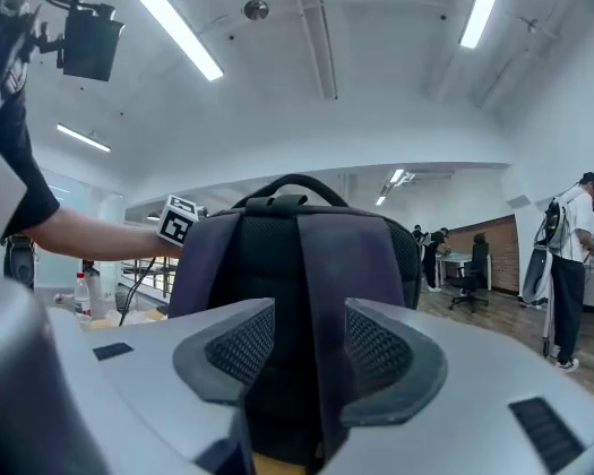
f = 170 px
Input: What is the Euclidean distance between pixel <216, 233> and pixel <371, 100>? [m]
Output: Close to 2.99 m.
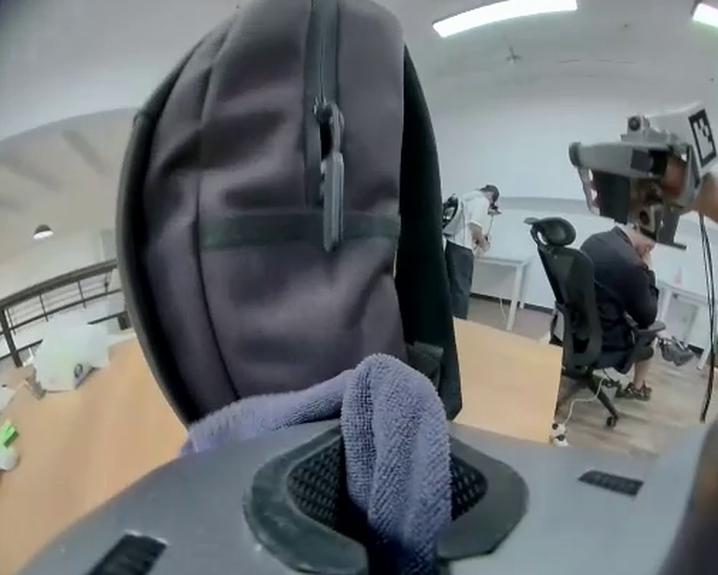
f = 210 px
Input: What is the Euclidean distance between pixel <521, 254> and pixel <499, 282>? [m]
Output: Close to 0.51 m.
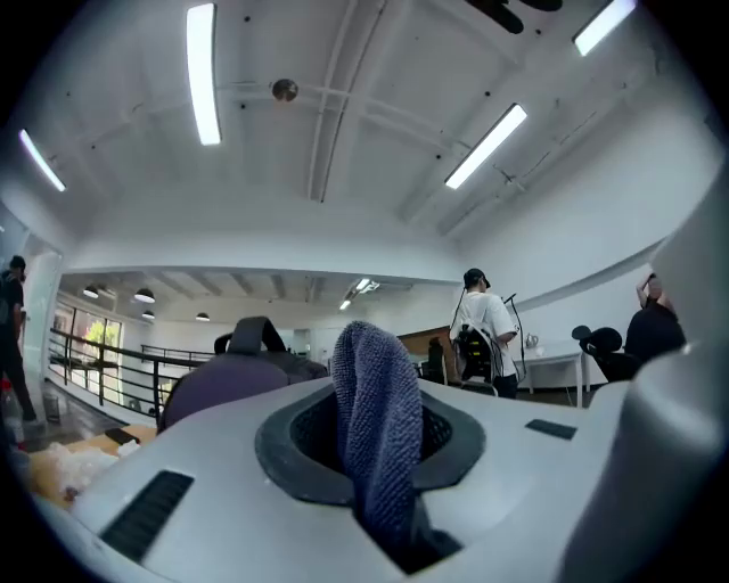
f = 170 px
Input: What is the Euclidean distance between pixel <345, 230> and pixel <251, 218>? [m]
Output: Close to 1.43 m.
